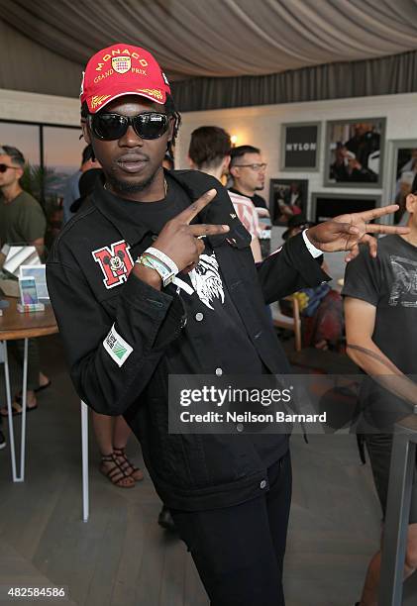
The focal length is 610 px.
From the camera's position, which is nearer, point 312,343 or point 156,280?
point 156,280

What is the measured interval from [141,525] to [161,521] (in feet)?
0.42

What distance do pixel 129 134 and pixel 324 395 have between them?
7.28 feet

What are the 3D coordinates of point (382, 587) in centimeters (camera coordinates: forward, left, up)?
(124, -36, -58)

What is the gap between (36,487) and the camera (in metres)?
3.24

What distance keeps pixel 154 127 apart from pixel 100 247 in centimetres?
28

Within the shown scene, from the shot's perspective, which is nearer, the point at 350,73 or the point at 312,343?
the point at 312,343

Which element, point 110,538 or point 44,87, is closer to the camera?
point 110,538

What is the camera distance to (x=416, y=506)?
1.74m

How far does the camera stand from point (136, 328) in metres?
1.12

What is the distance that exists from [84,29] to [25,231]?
4845 mm

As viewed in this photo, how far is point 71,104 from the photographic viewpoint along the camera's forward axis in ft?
30.0

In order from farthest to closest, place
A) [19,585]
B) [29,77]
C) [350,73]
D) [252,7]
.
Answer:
[29,77] > [350,73] > [252,7] > [19,585]

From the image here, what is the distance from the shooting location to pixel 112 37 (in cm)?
797

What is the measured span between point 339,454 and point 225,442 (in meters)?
2.59

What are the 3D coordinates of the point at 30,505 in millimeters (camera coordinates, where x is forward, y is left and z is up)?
(3053, 894, -1016)

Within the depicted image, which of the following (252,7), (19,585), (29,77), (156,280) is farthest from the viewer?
(29,77)

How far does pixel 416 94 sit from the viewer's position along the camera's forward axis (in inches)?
269

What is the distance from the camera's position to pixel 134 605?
2.32 meters

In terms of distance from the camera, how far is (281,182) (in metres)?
8.25

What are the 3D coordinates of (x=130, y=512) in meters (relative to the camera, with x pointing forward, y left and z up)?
(2.97, 0.38, -1.02)

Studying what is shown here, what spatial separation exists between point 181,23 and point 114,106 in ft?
21.1

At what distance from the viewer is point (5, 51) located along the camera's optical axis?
8.72 m
